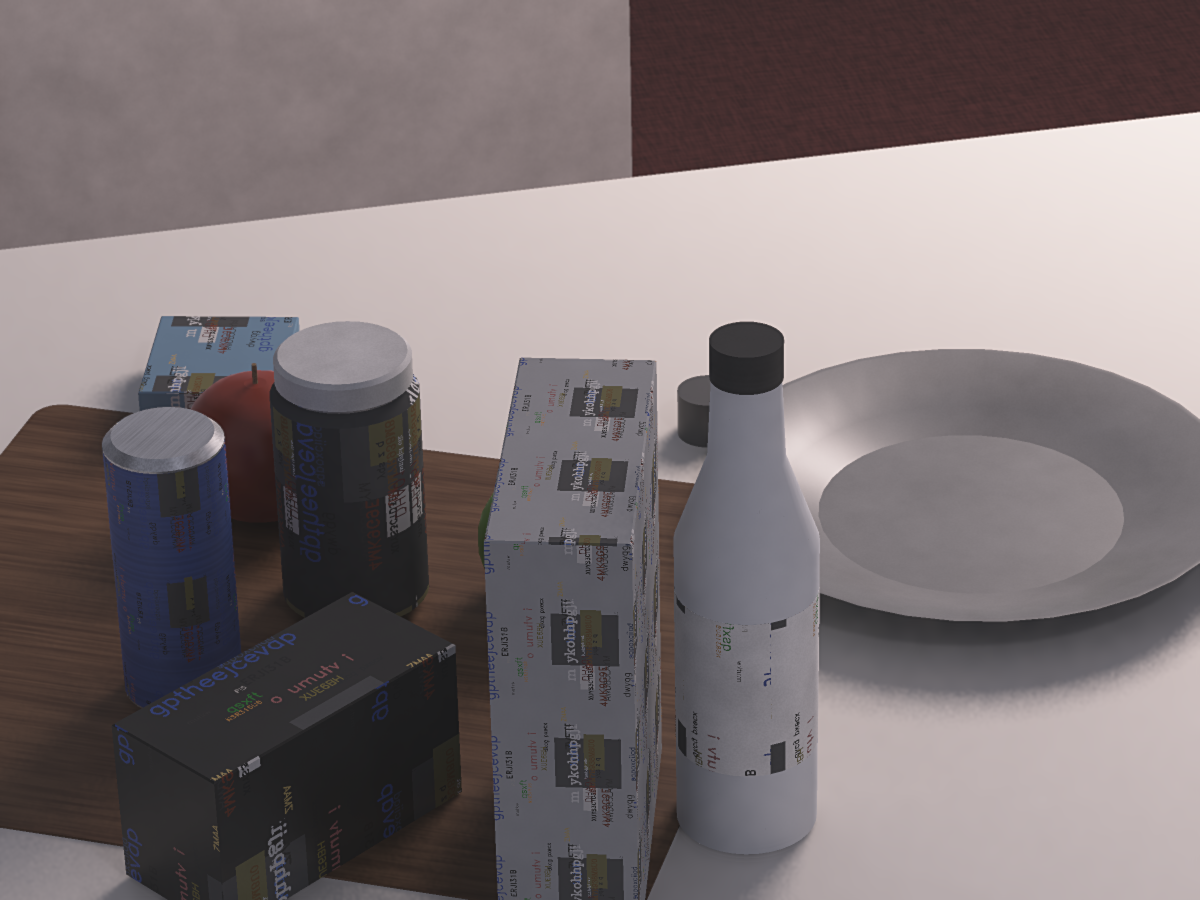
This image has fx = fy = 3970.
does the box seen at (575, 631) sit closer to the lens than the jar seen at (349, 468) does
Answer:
yes
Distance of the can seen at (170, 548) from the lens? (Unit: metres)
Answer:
1.72 meters
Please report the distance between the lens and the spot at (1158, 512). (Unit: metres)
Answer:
1.89 meters
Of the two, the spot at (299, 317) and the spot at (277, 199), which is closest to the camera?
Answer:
the spot at (299, 317)
